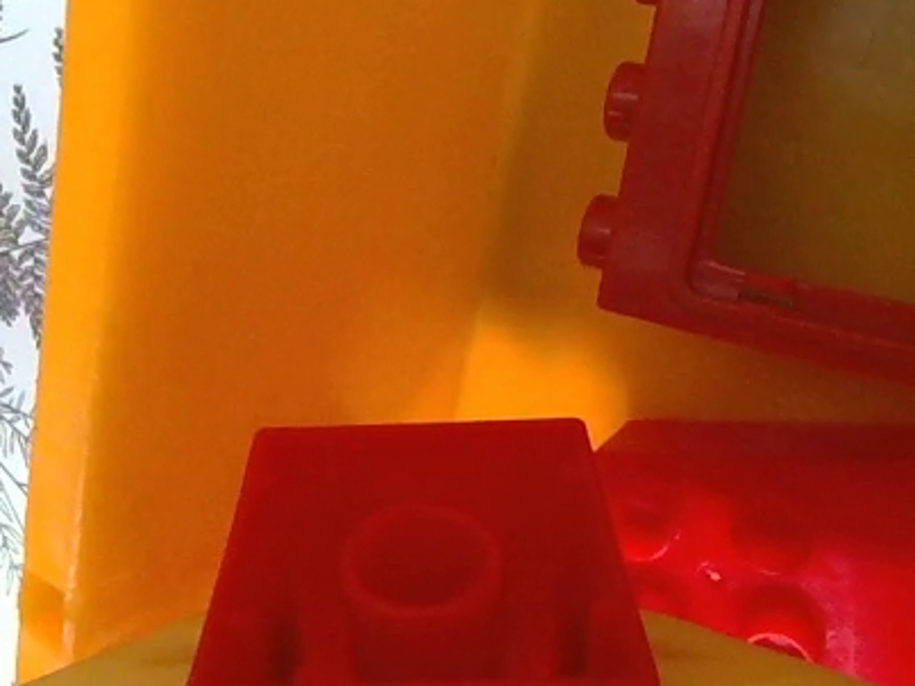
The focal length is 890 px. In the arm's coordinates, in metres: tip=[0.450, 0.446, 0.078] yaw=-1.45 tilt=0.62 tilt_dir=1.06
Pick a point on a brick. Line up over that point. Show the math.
Brick: at (421, 639)
Spot straight below the gripper: (592, 510)
Offset right in the picture ≈ 0.014 m, ignoring height (the point only appears left of the landing spot because of the viewpoint)
Offset up in the picture ≈ 0.013 m, ignoring height (the point only appears below the landing spot because of the viewpoint)
Picture right, in the arm's axes = (cos(yaw), sin(yaw)) = (cos(-1.45), sin(-1.45)) = (0.121, -0.993)
Picture up, in the arm's axes = (-sin(yaw), cos(yaw)) = (0.993, 0.121)
Move = offset right × picture right + offset up × picture up = 0.014 × (0.121, -0.993) + 0.013 × (0.993, 0.121) = (0.015, -0.012) m
New position = tip + move = (0.450, 0.446) + (0.015, -0.012) = (0.465, 0.434) m
Length of the move = √(0.015² + (-0.012)²) = 0.019 m
Lined up before moving (within 0.02 m)? 0.019 < 0.02, so yes
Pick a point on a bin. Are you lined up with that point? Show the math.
Bin: at (273, 107)
Spot straight below the gripper: (592, 510)
Offset right in the picture ≈ -0.011 m
Offset up in the picture ≈ 0.056 m
Picture right, in the arm's axes = (cos(yaw), sin(yaw)) = (cos(-1.45), sin(-1.45)) = (0.121, -0.993)
Picture up, in the arm's axes = (-sin(yaw), cos(yaw)) = (0.993, 0.121)
Move = offset right × picture right + offset up × picture up = -0.011 × (0.121, -0.993) + 0.056 × (0.993, 0.121) = (0.054, 0.018) m
New position = tip + move = (0.450, 0.446) + (0.054, 0.018) = (0.504, 0.464) m
Length of the move = √(0.054² + 0.018²) = 0.057 m
Lined up (within 0.02 m)? 0.057 ≥ 0.02, so no
